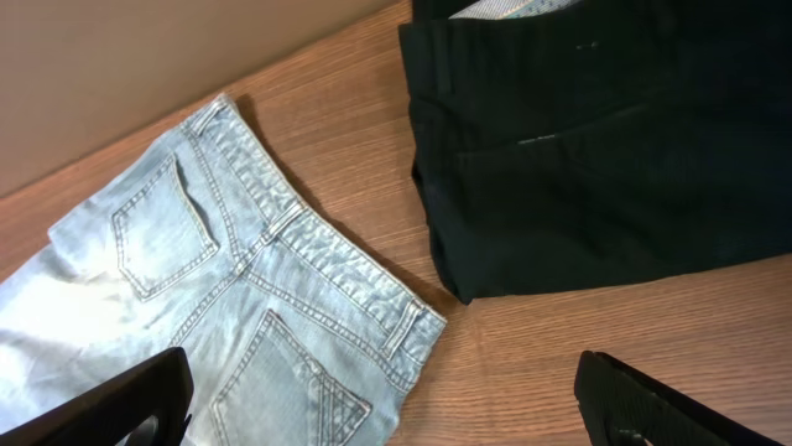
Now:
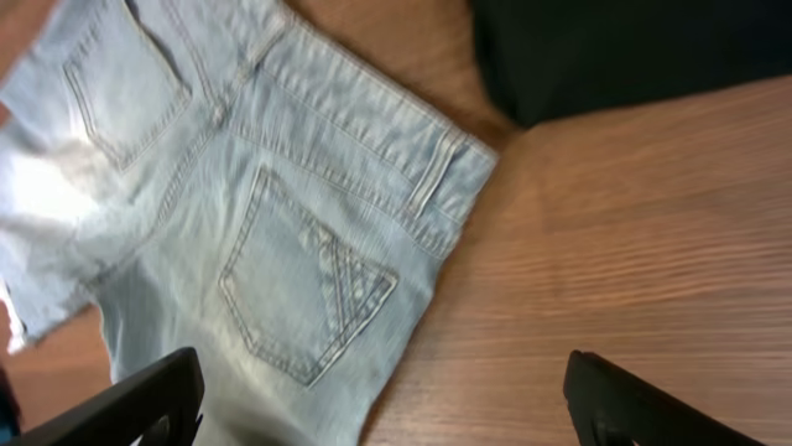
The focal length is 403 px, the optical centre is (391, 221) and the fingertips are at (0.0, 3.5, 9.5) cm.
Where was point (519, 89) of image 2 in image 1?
[457, 282]
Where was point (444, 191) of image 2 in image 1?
[410, 341]
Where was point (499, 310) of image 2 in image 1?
[449, 437]
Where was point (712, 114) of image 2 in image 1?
[582, 301]
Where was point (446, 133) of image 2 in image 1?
[412, 300]
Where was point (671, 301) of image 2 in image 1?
[573, 433]
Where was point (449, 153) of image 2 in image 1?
[414, 314]
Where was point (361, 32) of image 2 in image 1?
[354, 221]
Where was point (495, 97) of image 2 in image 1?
[444, 279]
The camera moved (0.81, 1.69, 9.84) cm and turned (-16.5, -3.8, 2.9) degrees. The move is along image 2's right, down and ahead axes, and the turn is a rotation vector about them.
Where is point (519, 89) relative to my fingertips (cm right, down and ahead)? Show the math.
In image 1: (457, 282)
Lens distortion: small
With the camera's turn undone = (457, 282) rotated by (16.5, 3.8, -2.9) degrees = (485, 161)
Shift in y = 161 − 89 = 72 px
Pixels from centre = 161 − 221 = -60 px
Depth = (focal length × move down − pixels from centre × move ahead) / shift = (403 × 1.69 − (-60) × 9.84) / 72 = (681.07 − (-590.4)) / 72 = 1271.47 / 72 = 17.7 cm
Right of the camera = (x − centre x) × depth / focal length = (519 − 391) × 17.7 / 403 = 5.6 cm
Down from the camera = (y − centre y) × depth / focal length = (89 − 221) × 17.7 / 403 = -5.8 cm
Offset = (right, down, depth) − fingertips = (5.6, -5.8, 17.7) − (0.0, 3.5, 9.5) = (5.6, -9.3, 8.2) cm
If I closed now, would that point be between the fingertips? no
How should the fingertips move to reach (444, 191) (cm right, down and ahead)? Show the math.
In image 1: (410, 341)
Lens distortion: small
With the camera's turn undone = (410, 341) rotated by (16.5, 3.8, -2.9) degrees = (439, 220)
Shift in y = 220 − 191 = 29 px
Pixels from centre = 220 − 221 = -1 px
Depth = (focal length × move down − pixels from centre × move ahead) / shift = (403 × 1.69 − (-1) × 9.84) / 29 = (681.07 − (-9.84)) / 29 = 690.91 / 29 = 23.8 cm
Right of the camera = (x − centre x) × depth / focal length = (444 − 391) × 23.8 / 403 = 3.1 cm
Down from the camera = (y − centre y) × depth / focal length = (191 − 221) × 23.8 / 403 = -1.8 cm
Offset = (right, down, depth) − fingertips = (3.1, -1.8, 23.8) − (0.0, 3.5, 9.5) = (3.1, -5.3, 14.3) cm
If I closed now, would that point be between the fingertips? no
